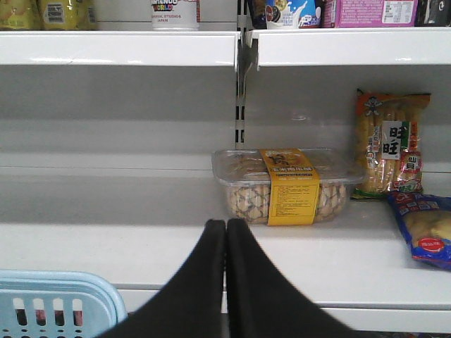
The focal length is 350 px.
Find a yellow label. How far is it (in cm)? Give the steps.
Position in the image: (294, 179)
Edges: (271, 187), (318, 185)
Apparent size = sqrt((318 - 271)**2 + (187 - 185)**2) = 47 px
True size ~ 7.0 cm
Depth = focal length * true size / apparent size = 350 * 7.0 / 47 = 52.1 cm
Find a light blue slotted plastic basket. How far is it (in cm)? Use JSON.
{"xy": [44, 304], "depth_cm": 31.4}
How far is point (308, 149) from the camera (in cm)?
64.2
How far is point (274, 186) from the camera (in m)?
0.516
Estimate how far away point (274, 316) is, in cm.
6.5
